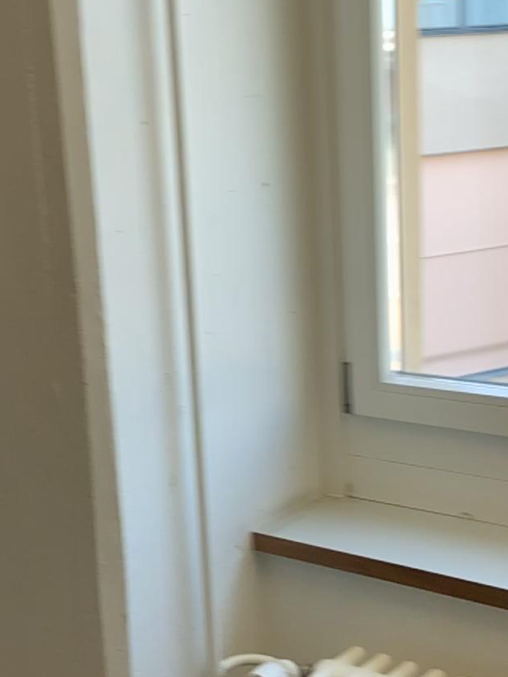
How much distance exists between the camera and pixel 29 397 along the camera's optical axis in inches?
73.2

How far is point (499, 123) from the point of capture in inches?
97.9

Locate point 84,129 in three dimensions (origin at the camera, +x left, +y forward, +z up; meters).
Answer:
(0.22, 1.70, 0.27)

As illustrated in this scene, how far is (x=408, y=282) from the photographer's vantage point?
2267 mm

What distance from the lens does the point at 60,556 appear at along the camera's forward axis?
74.2 inches

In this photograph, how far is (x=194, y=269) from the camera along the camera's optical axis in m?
1.86

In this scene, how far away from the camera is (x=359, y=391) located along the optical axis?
85.5 inches

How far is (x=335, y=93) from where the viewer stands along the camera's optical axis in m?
2.05

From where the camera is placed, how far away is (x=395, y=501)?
2.16 m

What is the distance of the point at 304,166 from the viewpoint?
2059 mm
